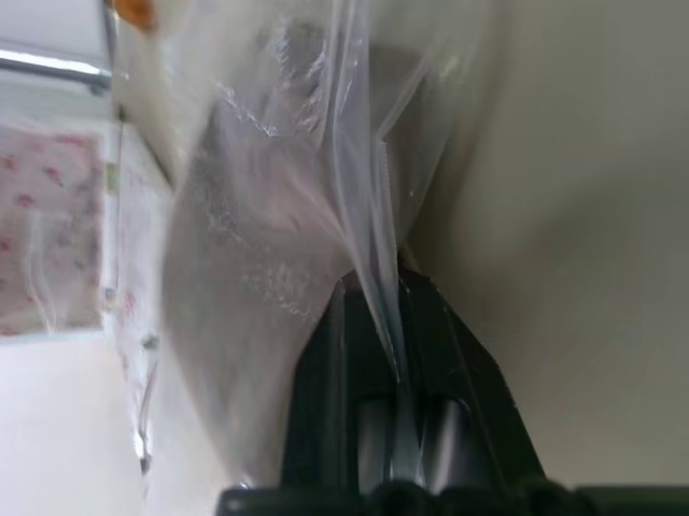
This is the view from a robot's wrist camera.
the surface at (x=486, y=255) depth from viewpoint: 0.10 meters
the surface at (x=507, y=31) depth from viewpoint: 0.09 meters
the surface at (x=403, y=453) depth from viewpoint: 0.07 meters
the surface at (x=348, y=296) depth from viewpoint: 0.07 meters
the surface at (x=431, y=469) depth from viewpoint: 0.07 meters
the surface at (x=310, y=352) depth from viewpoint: 0.07 meters
